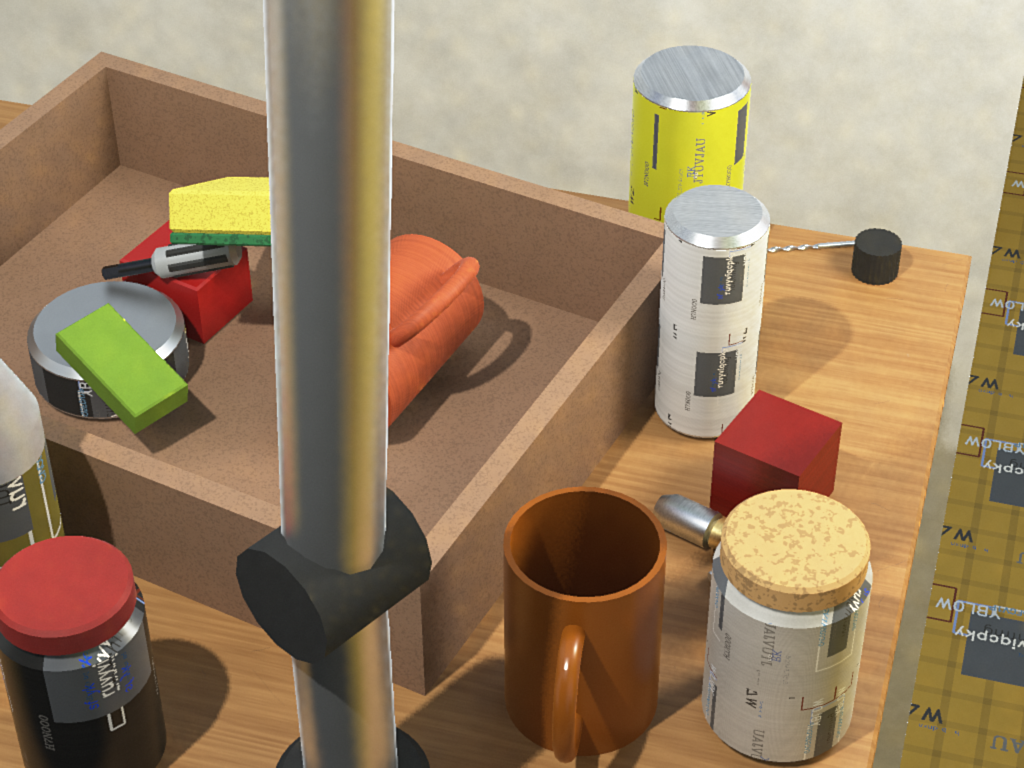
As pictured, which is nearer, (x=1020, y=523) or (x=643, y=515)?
(x=643, y=515)

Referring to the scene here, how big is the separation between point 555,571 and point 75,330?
0.992ft

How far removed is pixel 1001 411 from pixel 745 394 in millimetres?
1388

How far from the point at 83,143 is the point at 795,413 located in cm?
48.3

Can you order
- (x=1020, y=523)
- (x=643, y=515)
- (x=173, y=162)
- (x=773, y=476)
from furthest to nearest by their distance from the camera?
(x=1020, y=523)
(x=173, y=162)
(x=773, y=476)
(x=643, y=515)

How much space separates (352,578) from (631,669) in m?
0.181

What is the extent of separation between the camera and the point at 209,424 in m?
1.136

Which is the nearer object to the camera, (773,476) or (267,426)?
(773,476)

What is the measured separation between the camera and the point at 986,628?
7.133ft

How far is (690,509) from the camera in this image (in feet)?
3.480

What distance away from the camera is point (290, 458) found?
77.0 cm

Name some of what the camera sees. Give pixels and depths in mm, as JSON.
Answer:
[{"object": "jar", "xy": [79, 658], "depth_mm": 885}, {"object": "can", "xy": [686, 126], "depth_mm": 1165}]

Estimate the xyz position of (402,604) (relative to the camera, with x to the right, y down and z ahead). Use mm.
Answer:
(-50, 100, 959)

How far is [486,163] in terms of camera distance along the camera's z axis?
168.8 centimetres

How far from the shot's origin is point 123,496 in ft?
3.337

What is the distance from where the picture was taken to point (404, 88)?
166.3 cm

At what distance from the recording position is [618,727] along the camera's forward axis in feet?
3.143

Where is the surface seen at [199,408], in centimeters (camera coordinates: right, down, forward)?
(-17.0, 1.3, 114.6)
